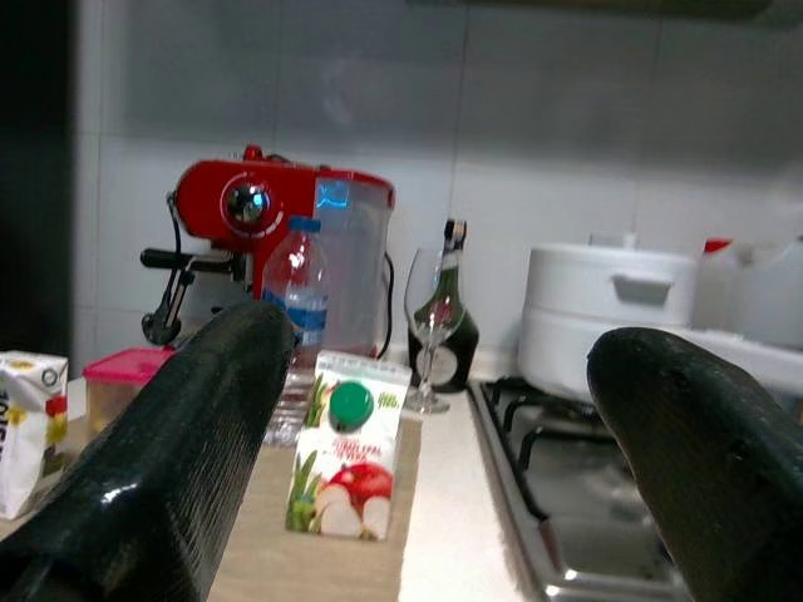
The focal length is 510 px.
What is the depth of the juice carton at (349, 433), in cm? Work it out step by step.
Real span ≈ 11.7 cm
Edges: (334, 534), (361, 357)
Apparent span = sqrt((361 - 334)^2 + (534 - 357)^2) = 179 px
Depth = focal length * real span / apparent span = 510 * 11.7 / 179 = 33.3 cm
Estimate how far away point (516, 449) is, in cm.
49.6
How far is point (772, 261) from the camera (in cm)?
60.8
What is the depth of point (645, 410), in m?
0.08
